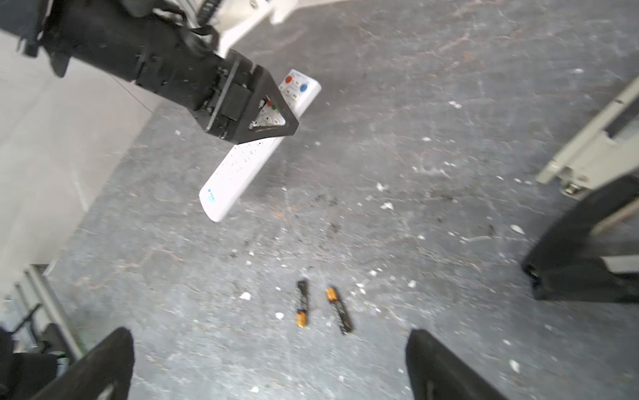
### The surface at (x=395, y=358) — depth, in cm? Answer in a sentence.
The z-distance from the camera to the surface at (x=395, y=358) is 27.4 cm.

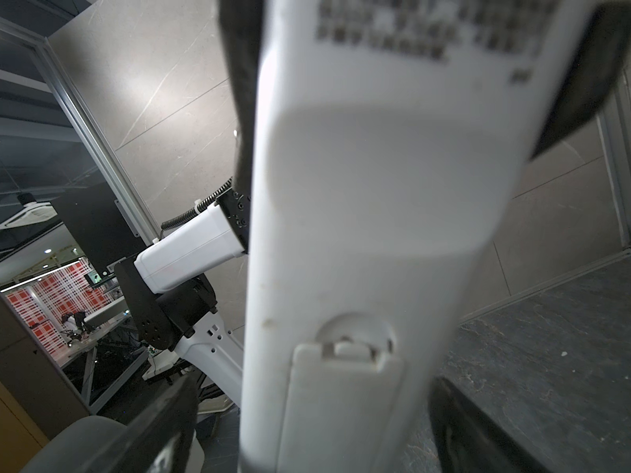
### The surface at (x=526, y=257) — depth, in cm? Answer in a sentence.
The z-distance from the camera to the surface at (x=526, y=257) is 64.7 cm.

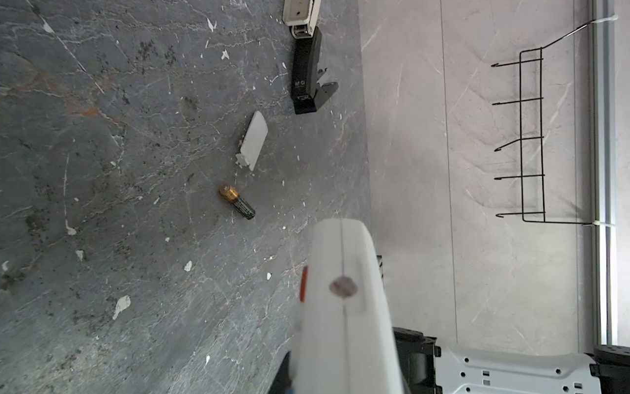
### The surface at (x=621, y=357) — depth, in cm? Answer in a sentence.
The z-distance from the camera to the surface at (x=621, y=357) is 37.3 cm.

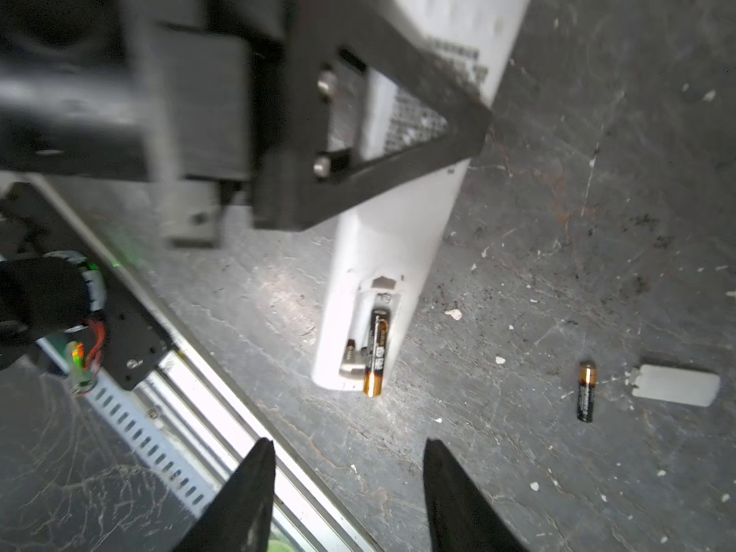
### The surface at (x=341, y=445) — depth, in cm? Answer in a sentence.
The z-distance from the camera to the surface at (x=341, y=445) is 28.6 cm.

